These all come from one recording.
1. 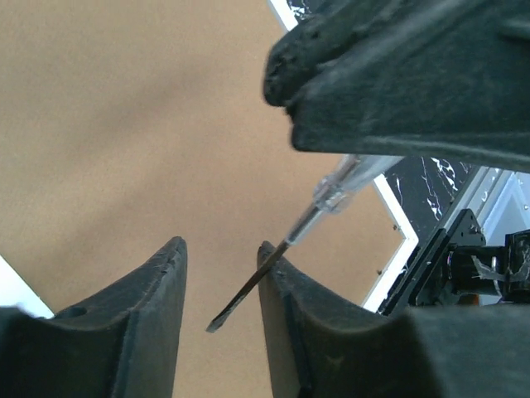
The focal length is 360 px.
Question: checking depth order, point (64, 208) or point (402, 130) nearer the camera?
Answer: point (402, 130)

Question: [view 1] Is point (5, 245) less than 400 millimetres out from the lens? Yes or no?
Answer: yes

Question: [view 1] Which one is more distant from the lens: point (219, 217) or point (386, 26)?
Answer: point (219, 217)

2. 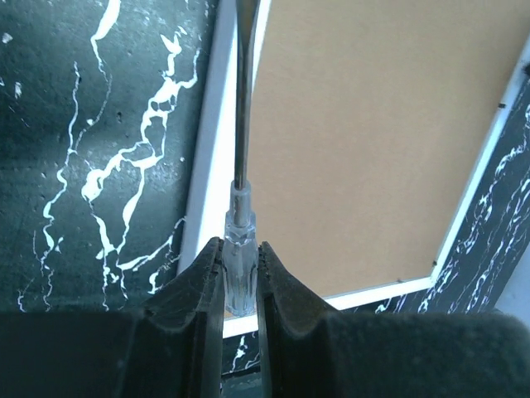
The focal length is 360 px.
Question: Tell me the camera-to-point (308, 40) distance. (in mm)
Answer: 232 millimetres

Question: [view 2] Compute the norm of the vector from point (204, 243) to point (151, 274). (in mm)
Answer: 48 millimetres

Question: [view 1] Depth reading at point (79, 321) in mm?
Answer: 62 millimetres

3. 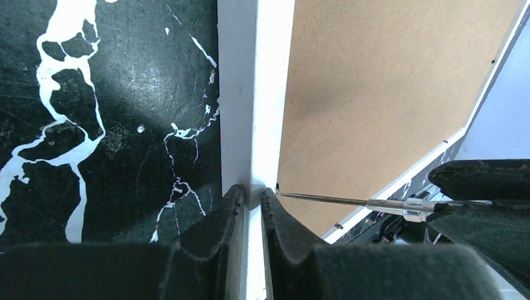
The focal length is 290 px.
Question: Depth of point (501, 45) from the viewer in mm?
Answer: 382 millimetres

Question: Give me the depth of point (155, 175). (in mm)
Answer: 128 millimetres

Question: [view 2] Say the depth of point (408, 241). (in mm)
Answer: 395 millimetres

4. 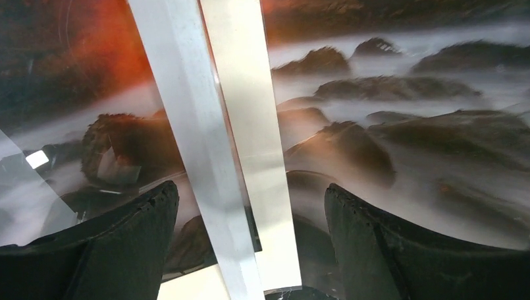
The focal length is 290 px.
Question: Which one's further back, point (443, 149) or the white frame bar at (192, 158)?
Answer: point (443, 149)

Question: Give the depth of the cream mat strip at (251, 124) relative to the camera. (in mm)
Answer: 152 millimetres

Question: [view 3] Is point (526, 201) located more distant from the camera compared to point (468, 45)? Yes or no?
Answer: no

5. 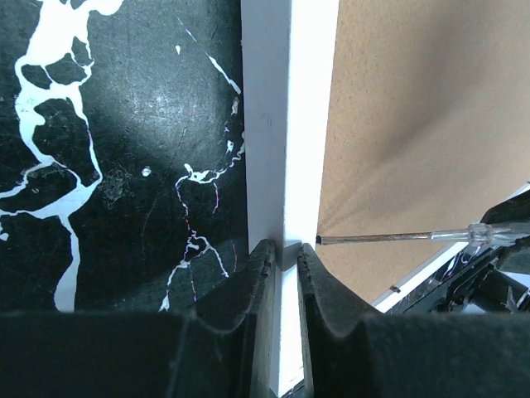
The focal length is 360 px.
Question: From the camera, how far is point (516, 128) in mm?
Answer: 272 millimetres

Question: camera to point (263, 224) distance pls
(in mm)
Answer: 145 millimetres

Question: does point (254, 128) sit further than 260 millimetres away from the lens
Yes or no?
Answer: no

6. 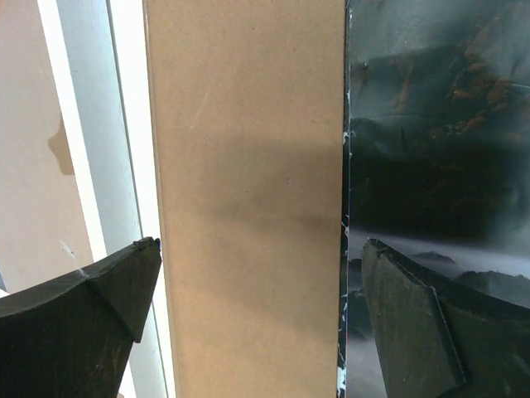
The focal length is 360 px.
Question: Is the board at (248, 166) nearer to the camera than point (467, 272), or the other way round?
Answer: point (467, 272)

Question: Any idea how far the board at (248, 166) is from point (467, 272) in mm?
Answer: 101 millimetres

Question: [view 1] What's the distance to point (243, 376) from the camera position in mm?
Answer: 280 millimetres

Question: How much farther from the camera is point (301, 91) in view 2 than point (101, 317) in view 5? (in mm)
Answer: 211 millimetres

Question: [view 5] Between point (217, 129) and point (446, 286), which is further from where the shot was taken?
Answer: point (446, 286)

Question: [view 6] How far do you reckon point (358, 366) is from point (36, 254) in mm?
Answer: 250 millimetres

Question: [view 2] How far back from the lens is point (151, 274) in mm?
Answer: 258 millimetres

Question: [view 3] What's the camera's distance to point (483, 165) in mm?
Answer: 103 millimetres

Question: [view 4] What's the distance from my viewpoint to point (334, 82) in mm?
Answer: 157 millimetres

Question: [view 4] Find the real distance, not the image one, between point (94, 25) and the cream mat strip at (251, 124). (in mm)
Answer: 82 millimetres

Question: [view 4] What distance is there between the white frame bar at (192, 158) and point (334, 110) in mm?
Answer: 85 millimetres

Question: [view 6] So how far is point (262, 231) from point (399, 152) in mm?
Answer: 73 millimetres

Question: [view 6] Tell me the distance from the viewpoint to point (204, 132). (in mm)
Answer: 169 millimetres

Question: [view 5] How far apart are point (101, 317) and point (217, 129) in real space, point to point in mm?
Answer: 100 millimetres

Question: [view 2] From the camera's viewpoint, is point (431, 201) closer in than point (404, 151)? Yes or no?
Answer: no

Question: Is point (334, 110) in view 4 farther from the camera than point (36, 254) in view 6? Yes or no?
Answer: no

